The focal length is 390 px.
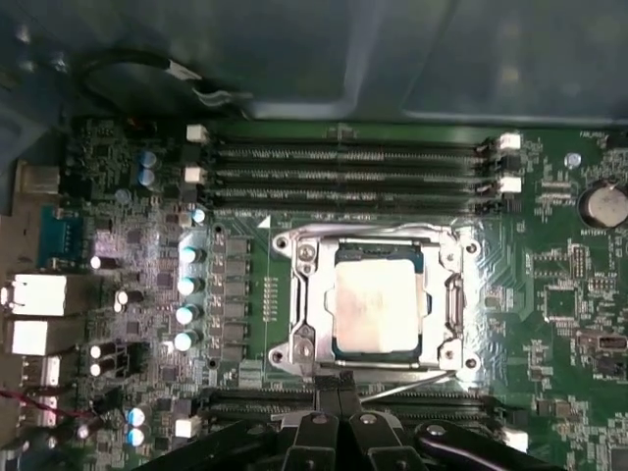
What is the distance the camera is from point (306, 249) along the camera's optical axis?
18.8 centimetres

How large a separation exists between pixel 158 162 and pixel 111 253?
51 mm

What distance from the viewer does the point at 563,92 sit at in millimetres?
164

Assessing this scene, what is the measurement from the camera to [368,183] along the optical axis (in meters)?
0.194

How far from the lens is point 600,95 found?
0.545 ft

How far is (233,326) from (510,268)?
0.139 m

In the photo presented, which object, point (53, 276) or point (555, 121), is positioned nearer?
point (53, 276)

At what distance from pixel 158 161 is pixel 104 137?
0.033 metres

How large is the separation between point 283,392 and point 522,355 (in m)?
0.118

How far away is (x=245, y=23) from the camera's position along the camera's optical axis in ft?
0.423

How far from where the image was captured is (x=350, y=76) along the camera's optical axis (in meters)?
0.160

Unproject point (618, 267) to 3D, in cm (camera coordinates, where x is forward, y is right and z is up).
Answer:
(19.2, 15.3, -1.4)

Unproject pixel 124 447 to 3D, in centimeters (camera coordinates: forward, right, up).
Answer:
(18.7, -9.1, -10.1)

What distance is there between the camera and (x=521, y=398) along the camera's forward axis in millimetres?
188

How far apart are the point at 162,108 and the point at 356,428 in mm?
168

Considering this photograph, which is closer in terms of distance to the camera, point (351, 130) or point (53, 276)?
point (53, 276)

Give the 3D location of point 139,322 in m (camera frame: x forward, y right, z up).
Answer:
(0.191, -0.085, -0.041)

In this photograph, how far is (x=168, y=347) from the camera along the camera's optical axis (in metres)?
0.190

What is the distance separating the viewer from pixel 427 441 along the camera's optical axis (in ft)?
0.339

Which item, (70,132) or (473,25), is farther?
(70,132)

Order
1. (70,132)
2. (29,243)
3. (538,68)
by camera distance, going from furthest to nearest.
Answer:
1. (70,132)
2. (29,243)
3. (538,68)

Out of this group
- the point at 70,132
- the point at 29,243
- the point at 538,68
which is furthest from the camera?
the point at 70,132

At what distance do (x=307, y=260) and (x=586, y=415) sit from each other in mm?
155
